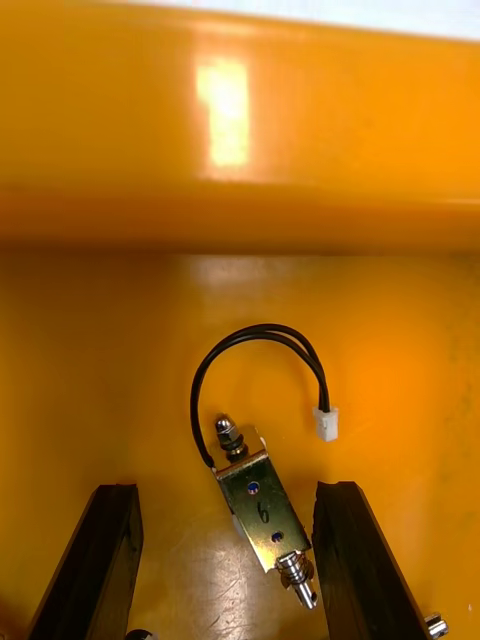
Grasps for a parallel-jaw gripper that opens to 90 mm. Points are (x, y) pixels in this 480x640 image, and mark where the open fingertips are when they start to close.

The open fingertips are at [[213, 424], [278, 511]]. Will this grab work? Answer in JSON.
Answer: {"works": false, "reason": "finger_hits_object"}

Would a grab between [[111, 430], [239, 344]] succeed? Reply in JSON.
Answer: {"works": false, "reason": "misses"}

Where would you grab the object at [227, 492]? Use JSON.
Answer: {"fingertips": [[191, 519], [314, 444]]}

